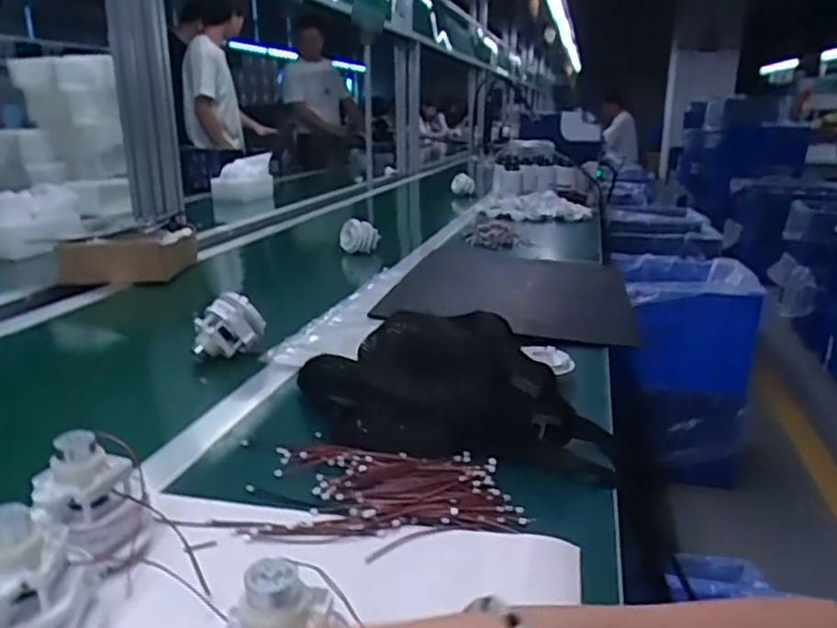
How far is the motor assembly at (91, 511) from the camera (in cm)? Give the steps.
Edge pixels: (102, 432), (102, 576)
Physical size ≈ 9.1 cm
Size in the image = 576 - 432 = 144 px
Focal length ≈ 670 px
Distance = focal length × physical size / size in the image = 670 × 9.1 / 144 = 42.3 cm
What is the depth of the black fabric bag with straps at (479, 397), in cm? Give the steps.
Edge pixels: (300, 391), (612, 434)
Physical size ≈ 28.2 cm
Size in the image = √((612 - 300)² + (434 - 391)²) = 315 px
Distance = focal length × physical size / size in the image = 670 × 28.2 / 315 = 60.0 cm
